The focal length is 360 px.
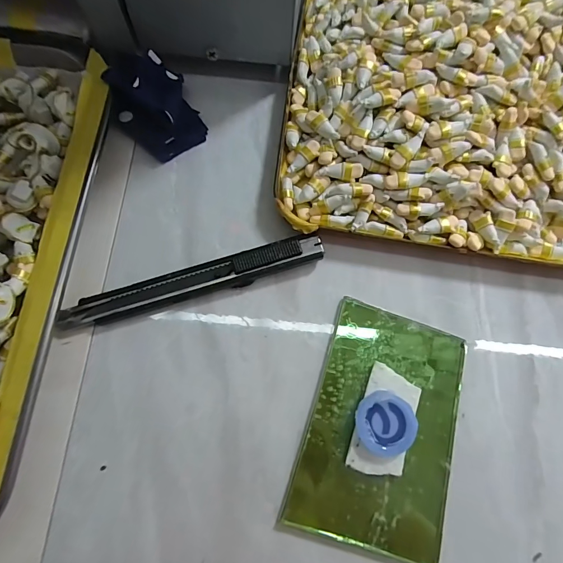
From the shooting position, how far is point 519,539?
0.16m

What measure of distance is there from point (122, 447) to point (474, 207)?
21.2cm

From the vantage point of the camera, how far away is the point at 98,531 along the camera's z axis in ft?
0.52

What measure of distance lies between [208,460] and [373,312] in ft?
0.35

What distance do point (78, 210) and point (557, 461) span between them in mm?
258

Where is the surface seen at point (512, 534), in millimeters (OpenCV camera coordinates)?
(103, 113, 162)

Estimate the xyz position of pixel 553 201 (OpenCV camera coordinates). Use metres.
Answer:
(0.143, -0.042, 0.189)

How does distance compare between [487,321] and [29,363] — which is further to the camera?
[487,321]

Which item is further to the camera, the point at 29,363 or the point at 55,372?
the point at 55,372

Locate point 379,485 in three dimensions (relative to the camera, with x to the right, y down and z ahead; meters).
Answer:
(0.044, 0.091, 0.161)

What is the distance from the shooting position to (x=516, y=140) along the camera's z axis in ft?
0.62

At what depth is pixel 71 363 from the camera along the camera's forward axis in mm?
176

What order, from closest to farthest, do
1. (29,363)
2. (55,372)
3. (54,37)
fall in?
(29,363) < (55,372) < (54,37)

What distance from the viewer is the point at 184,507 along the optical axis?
0.531ft

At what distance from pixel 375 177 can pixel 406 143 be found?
2.3 centimetres

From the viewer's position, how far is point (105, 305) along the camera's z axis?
0.18 meters

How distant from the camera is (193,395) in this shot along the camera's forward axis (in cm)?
17.6

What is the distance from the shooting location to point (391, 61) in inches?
7.57

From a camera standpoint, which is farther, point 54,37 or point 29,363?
point 54,37

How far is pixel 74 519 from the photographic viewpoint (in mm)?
159

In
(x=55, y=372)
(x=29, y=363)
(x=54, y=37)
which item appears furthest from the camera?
(x=54, y=37)

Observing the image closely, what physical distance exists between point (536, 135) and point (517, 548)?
0.20 meters
